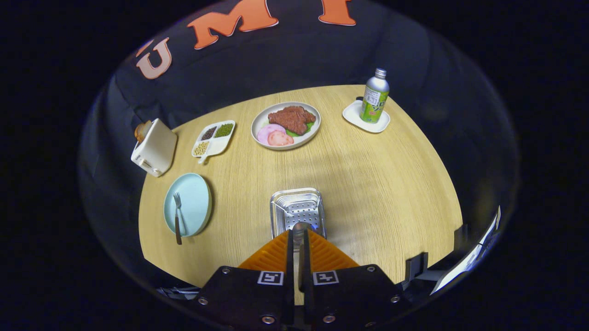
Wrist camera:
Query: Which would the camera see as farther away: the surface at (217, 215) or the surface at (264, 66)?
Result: surface at (264, 66)
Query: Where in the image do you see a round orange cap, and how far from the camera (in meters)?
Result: Not in this picture.
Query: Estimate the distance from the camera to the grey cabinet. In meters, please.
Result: Not in the image.
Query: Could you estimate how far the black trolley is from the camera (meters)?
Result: Not in the image.
